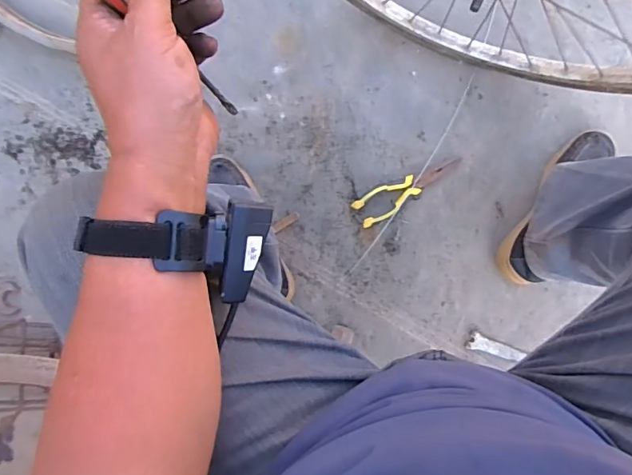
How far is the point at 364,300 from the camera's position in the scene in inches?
31.43

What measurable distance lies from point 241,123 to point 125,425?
600 millimetres

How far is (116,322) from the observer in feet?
0.879

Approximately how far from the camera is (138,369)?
264 millimetres

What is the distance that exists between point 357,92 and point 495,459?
642 mm

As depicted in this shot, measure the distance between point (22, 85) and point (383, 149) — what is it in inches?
23.61

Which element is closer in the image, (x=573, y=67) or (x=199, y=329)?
(x=199, y=329)

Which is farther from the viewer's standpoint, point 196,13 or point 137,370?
point 196,13

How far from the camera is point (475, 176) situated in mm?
781

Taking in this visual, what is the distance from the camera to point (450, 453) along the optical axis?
0.242m

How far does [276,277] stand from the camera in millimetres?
711

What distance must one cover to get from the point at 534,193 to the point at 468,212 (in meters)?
0.112

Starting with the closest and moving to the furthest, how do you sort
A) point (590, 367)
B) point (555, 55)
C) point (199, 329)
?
point (199, 329)
point (590, 367)
point (555, 55)

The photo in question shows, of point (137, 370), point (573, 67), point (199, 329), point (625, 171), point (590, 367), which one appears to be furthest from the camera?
point (573, 67)

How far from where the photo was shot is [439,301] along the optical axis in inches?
31.35

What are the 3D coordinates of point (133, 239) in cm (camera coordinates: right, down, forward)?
(-10.5, 0.1, 27.0)

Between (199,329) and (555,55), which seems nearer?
(199,329)

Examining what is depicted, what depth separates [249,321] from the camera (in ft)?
1.215

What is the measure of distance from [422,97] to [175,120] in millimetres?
583

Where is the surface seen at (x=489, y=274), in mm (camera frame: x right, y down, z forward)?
(292, 63, 792)

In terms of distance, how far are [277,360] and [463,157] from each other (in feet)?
1.761

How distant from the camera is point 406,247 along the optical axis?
789 mm

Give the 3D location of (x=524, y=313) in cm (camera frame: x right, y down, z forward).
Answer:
(34.8, 12.6, 78.4)
